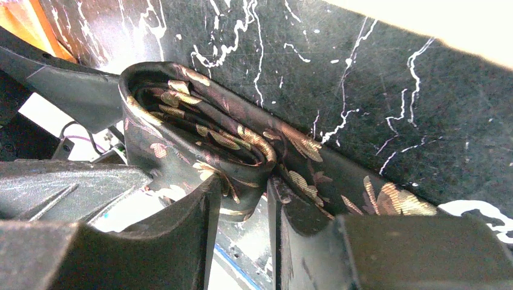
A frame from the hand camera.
side offset from the fingertips to the fabric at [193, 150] (centimetres; positive means right): -2.4
viewer distance to the fabric (centimetres): 13.1
